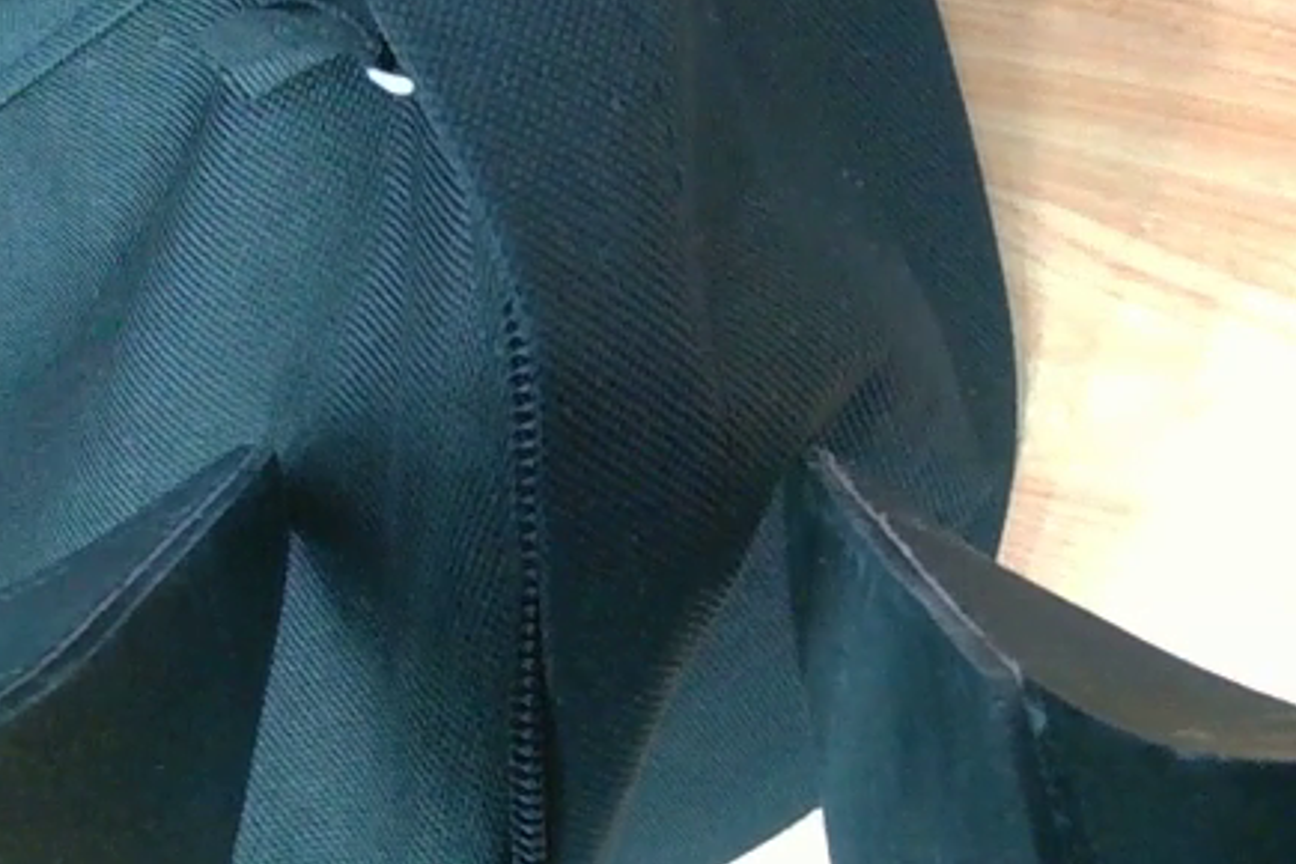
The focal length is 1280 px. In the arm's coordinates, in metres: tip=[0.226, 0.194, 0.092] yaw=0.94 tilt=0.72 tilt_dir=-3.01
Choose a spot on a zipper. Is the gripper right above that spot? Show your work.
Zipper: pixel (531, 713)
Spot straight below the gripper: (481, 474)
Offset right in the picture ≈ 0.021 m
Offset up in the picture ≈ -0.009 m
Picture right, in the arm's axes = (cos(yaw), sin(yaw)) = (cos(0.94), sin(0.94)) = (0.590, 0.808)
Picture up, in the arm's axes = (-sin(yaw), cos(yaw)) = (-0.808, 0.590)
Move = offset right × picture right + offset up × picture up = 0.021 × (0.590, 0.808) + (-0.009) × (-0.808, 0.590) = (0.020, 0.012) m
Goal = tip + move = (0.226, 0.194) + (0.020, 0.012) = (0.246, 0.206) m
Distance to move = √(0.020² + 0.012²) = 0.023 m
Lined up (within 0.02 m)? 0.023 ≥ 0.02, so no
